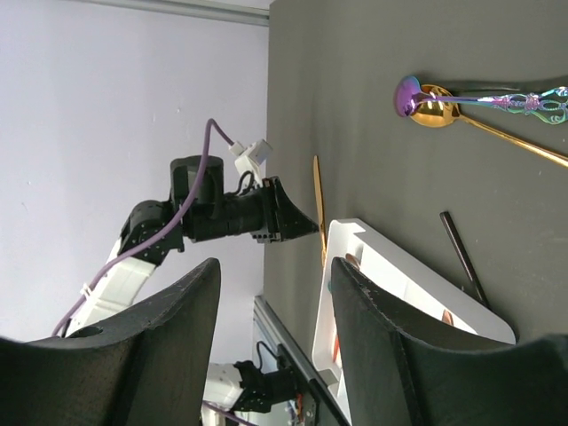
What's the depth to the point at (202, 222)? Use a full sentence. The distance between the camera and the point at (202, 222) comes out to 0.485 metres.
What is the direct line distance between the point at (202, 222) and the point at (556, 131)? Use a full sentence. From the point at (202, 222) to the point at (556, 131) it is 0.397 metres.
how far away is the point at (366, 106) from the point at (341, 90)
Use a full sentence. The straight-line distance between the point at (341, 90) and the point at (366, 106) is 0.074 metres.
Please report the distance between the lens and the point at (326, 296). Use a full sentence. From where the picture was taken, the point at (326, 296) is about 0.541 metres away.
